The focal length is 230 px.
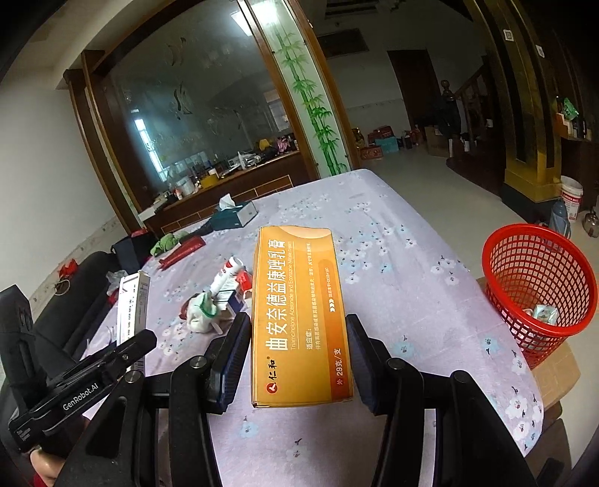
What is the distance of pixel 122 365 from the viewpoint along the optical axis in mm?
127

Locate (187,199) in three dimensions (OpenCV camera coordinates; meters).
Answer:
(-0.662, -0.363, 1.269)

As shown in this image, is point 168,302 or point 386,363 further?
point 168,302

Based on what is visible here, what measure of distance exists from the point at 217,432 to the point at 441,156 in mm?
3906

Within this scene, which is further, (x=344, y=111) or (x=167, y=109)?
(x=167, y=109)

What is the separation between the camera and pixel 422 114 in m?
3.42

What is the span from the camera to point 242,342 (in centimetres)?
9.8

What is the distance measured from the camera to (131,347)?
141 millimetres

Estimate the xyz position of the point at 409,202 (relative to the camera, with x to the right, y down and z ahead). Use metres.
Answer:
(1.120, -0.546, 2.005)

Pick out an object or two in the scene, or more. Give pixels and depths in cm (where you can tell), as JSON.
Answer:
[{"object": "red basket", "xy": [539, 285]}, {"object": "orange cream box", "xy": [298, 311], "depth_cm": 11.3}]

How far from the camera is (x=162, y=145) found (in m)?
1.25

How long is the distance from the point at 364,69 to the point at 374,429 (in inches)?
198.23

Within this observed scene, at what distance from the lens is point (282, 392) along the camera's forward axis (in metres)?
0.09

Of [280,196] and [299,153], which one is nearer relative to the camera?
[280,196]

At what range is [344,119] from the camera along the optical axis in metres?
1.04

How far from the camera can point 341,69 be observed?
3.26m

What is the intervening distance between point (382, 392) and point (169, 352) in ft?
1.25

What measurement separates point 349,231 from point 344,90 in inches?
177.05
